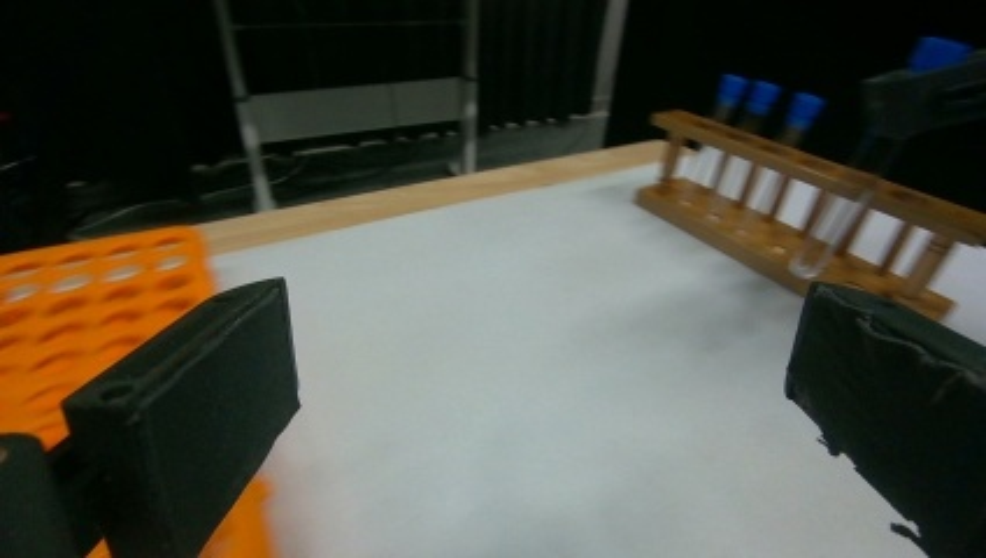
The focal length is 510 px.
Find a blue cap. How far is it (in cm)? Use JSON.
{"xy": [940, 52], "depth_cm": 20.9}
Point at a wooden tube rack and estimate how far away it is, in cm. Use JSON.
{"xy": [766, 242], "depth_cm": 40.2}
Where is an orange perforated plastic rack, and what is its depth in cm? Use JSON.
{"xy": [94, 294], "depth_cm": 25.5}
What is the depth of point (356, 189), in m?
1.903
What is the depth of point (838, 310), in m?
0.075
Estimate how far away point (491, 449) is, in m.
0.247
